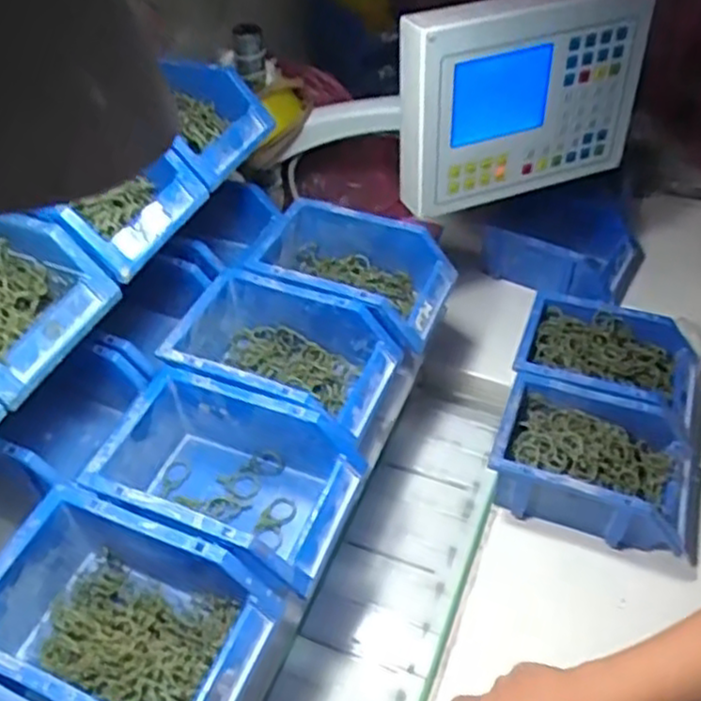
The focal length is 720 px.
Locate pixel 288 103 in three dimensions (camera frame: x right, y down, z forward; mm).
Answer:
(-72, -285, 837)

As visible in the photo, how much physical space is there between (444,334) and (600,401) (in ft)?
0.718

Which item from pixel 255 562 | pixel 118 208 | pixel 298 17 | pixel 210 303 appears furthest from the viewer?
pixel 298 17

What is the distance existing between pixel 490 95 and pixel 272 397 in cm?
35.3

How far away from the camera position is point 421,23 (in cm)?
62.9

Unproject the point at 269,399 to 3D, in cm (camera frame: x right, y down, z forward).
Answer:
(-6.4, 3.9, 57.1)

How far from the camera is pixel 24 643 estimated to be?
51.3 centimetres

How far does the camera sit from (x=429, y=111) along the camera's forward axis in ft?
2.224

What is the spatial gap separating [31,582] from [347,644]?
10.19 inches

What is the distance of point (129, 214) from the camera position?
0.576 metres

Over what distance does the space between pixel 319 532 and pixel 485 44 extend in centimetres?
44.0

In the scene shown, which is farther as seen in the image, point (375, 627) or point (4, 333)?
point (375, 627)

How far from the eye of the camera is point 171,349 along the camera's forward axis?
612 millimetres

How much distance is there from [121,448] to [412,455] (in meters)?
0.305

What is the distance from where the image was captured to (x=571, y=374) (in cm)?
70.9

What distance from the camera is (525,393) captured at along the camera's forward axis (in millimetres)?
706

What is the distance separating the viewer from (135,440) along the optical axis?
1.866 feet

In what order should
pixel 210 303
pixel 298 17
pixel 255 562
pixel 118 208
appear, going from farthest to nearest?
pixel 298 17 → pixel 210 303 → pixel 118 208 → pixel 255 562

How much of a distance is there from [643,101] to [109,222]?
0.746 metres

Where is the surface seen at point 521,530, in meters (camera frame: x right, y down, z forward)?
(0.161, 0.170, 0.685)

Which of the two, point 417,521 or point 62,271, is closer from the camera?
point 62,271

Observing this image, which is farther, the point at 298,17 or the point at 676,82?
the point at 298,17

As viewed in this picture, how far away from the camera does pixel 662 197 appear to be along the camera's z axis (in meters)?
1.014
